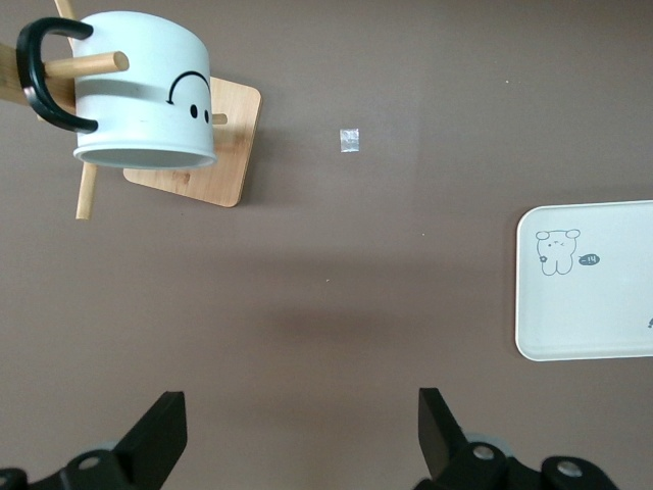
- the point at (321, 268) depth (centimetres): 55.4
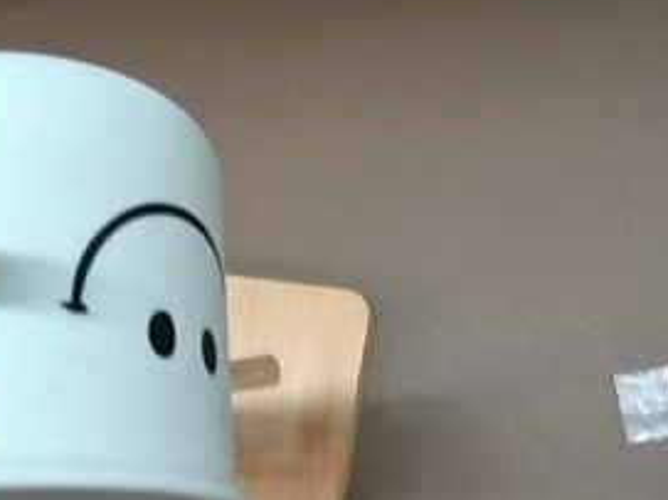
- the point at (459, 77) depth (centimetres): 47.1
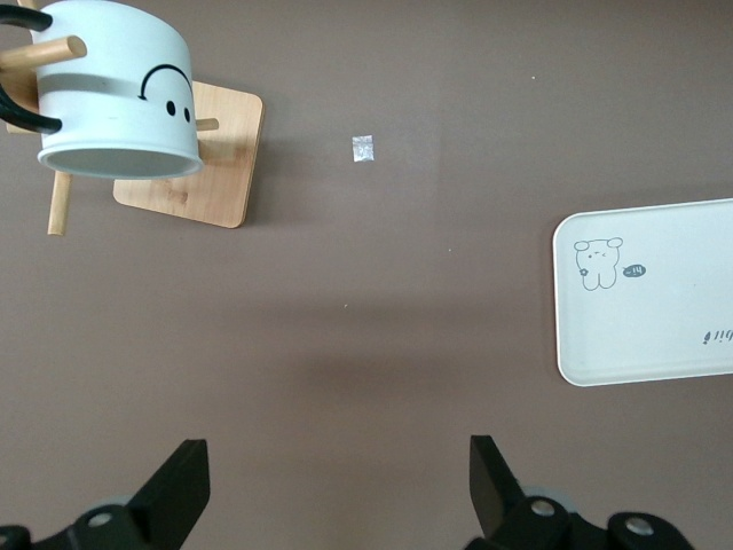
- the point at (222, 141) depth (centimetres): 52.6
